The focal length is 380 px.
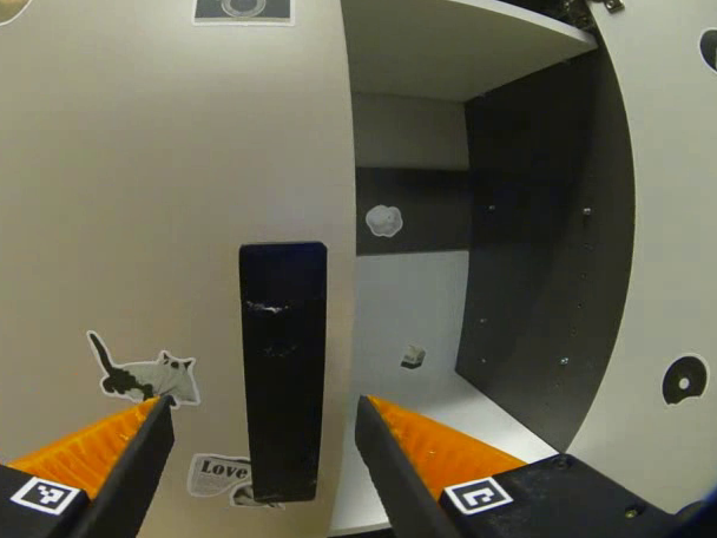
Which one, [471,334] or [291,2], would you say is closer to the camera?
[291,2]

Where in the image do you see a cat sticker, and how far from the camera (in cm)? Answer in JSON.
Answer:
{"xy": [143, 375], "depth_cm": 15.2}

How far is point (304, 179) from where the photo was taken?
153 mm

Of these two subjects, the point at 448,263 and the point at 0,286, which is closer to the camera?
the point at 0,286

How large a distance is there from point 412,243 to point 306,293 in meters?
0.392

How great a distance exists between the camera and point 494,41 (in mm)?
262

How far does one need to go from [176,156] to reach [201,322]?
0.083m

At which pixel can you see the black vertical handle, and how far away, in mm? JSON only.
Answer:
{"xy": [283, 369], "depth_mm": 128}

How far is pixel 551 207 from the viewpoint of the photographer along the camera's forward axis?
1.154 feet

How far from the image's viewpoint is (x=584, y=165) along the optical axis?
0.293 m

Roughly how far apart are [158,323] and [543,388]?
1.286 feet

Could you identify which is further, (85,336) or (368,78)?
(368,78)

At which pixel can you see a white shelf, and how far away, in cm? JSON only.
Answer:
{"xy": [443, 32], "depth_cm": 25.3}

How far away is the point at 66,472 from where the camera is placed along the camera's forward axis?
66 millimetres

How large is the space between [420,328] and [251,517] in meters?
0.381

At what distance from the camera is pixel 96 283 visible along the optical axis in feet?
0.452

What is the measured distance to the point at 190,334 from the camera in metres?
0.153

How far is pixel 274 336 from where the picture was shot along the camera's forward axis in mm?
125

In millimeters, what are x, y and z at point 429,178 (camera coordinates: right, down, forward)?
(100, -133, 488)

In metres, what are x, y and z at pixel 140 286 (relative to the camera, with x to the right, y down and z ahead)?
(-0.093, 0.010, 0.143)
